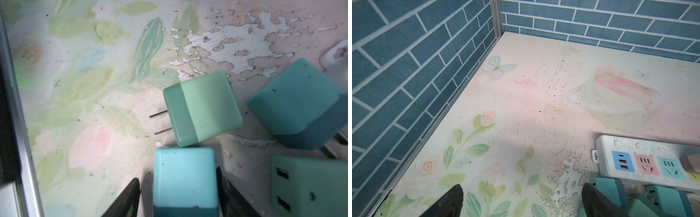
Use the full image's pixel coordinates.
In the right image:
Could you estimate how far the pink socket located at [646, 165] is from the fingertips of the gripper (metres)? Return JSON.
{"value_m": 0.283}
